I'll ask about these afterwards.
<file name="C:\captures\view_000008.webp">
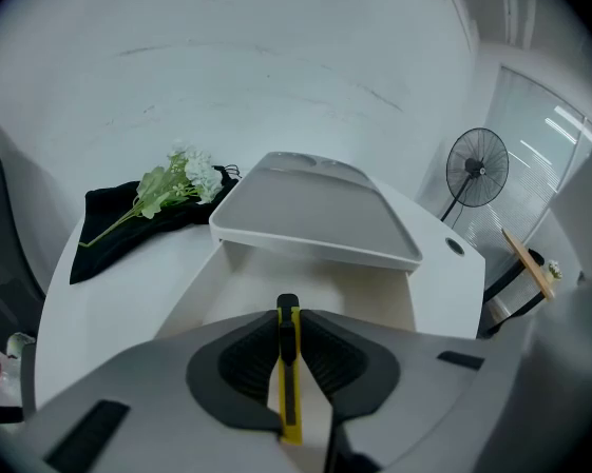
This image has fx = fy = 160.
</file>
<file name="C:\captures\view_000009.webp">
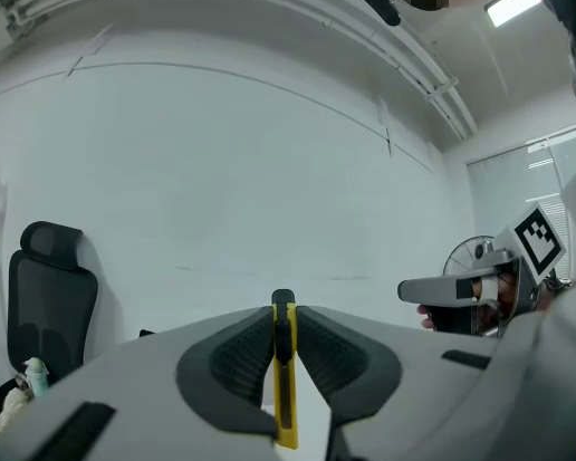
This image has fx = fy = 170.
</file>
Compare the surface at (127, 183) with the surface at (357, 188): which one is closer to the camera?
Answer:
the surface at (127, 183)
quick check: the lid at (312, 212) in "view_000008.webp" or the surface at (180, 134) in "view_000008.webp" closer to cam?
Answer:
the lid at (312, 212) in "view_000008.webp"
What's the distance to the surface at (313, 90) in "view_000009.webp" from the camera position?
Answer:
0.976 m
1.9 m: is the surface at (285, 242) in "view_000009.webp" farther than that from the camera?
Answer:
nope
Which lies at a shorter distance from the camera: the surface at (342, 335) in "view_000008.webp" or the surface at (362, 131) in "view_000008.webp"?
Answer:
the surface at (342, 335) in "view_000008.webp"
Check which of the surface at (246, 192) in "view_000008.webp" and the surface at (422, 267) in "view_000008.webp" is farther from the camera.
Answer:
the surface at (422, 267) in "view_000008.webp"
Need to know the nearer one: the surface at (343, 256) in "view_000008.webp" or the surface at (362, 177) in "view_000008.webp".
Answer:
the surface at (343, 256) in "view_000008.webp"
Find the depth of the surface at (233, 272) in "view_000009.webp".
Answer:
0.685 m
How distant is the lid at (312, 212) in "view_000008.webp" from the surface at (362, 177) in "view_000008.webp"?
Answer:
0.177 m
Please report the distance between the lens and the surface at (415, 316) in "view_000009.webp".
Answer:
1.148 m
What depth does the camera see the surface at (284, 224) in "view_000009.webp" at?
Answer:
0.793 m
